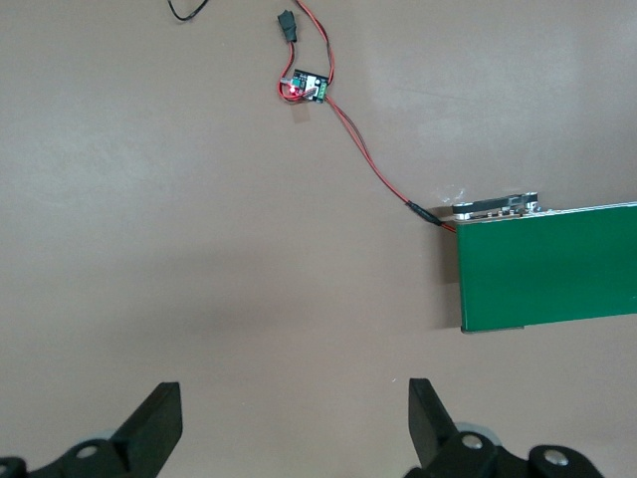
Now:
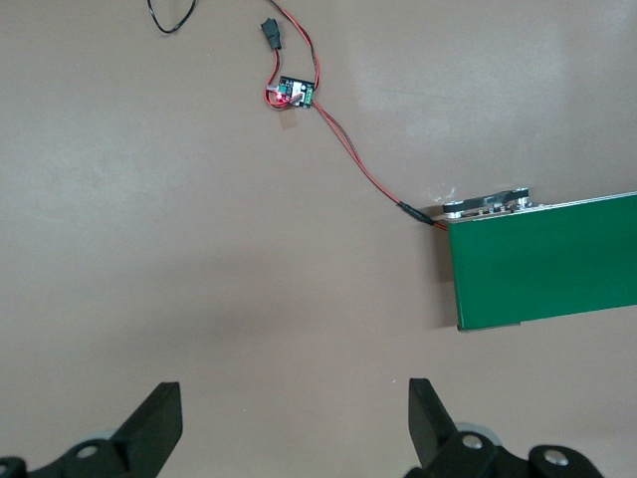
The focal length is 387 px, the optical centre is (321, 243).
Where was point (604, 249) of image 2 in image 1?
[611, 256]
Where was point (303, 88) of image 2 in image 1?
[317, 82]
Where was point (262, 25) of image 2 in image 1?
[278, 17]
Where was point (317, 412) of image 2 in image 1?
[315, 408]
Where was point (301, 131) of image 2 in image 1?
[312, 126]
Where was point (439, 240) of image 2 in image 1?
[446, 241]
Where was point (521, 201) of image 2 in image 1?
[529, 205]
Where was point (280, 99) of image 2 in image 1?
[293, 92]
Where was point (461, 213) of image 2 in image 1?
[470, 215]
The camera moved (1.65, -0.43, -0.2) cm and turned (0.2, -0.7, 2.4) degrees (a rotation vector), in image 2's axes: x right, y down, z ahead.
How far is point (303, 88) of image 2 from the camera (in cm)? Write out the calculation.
Match in image 1: (317, 82)
Lens distortion: small
Corrected for the turn = (317, 82) rotated by (-0.2, 0.7, -2.4) degrees = (315, 84)
Parallax in x = 315 - 303 = 12 px
Pixels from centre = 315 - 321 = -6 px
Depth = (focal length * move right - pixels from centre * move ahead) / parallax = (387 * 1.65 - (-6) * (-0.2)) / 12 = (638.55 - 1.2) / 12 = 637.35 / 12 = 53.1 cm
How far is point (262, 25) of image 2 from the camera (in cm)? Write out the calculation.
Match in image 1: (278, 17)
Lens distortion: small
Corrected for the turn = (278, 17) rotated by (-0.2, 0.7, -2.4) degrees = (274, 21)
Parallax in x = 274 - 262 = 12 px
Pixels from centre = 274 - 321 = -47 px
Depth = (focal length * move right - pixels from centre * move ahead) / parallax = (387 * 1.65 - (-47) * (-0.2)) / 12 = (638.55 - 9.4) / 12 = 629.15 / 12 = 52.4 cm
